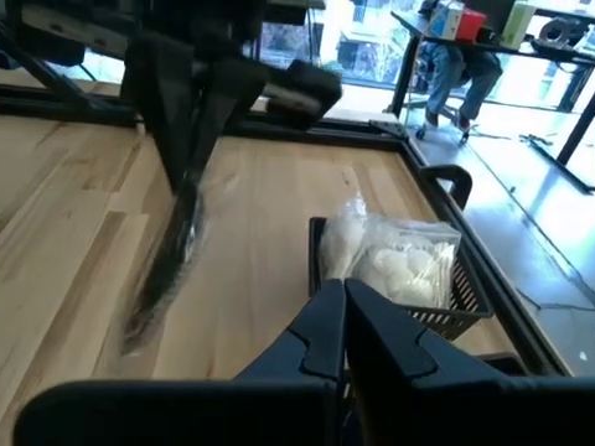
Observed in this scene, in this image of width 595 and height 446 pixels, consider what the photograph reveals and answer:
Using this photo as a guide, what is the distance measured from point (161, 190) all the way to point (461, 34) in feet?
7.068

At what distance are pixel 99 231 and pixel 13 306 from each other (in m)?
0.112

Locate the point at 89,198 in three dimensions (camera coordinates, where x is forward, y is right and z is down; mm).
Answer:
(470, -239, -28)

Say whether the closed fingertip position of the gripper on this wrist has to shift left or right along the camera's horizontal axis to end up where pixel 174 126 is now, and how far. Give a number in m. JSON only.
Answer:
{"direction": "left", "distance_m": 0.077}

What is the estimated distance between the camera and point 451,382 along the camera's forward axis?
0.054 m

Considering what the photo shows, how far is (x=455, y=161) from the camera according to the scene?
2.770 meters

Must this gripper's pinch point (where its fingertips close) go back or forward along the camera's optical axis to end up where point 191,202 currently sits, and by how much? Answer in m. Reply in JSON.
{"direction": "forward", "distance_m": 0.081}

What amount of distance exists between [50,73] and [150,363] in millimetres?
481

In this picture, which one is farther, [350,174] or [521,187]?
[521,187]

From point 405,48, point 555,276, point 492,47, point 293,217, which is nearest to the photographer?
point 293,217

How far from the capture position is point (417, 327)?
0.244 feet

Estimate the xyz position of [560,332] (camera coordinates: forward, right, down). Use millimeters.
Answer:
(1571, 1057, 441)

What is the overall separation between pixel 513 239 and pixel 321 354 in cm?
230.9

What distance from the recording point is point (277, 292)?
39.0 centimetres

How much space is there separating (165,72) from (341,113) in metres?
0.582

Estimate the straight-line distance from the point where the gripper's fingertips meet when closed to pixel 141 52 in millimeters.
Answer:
173

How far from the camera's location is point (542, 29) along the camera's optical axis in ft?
7.749

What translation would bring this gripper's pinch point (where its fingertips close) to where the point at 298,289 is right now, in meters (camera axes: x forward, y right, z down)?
(0.289, -0.013, 0.047)

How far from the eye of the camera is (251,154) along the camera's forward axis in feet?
2.012

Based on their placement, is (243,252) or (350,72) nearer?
(243,252)

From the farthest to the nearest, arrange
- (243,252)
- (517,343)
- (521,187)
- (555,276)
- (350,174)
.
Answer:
(521,187) > (555,276) > (350,174) > (243,252) > (517,343)

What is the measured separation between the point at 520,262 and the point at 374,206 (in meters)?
1.703

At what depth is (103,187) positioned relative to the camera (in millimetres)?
491

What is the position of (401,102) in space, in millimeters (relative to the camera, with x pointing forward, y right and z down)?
(2583, 671, -780)

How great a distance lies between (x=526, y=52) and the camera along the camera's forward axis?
7.136 feet

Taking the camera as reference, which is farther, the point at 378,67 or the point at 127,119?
the point at 378,67

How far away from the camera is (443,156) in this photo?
9.172 feet
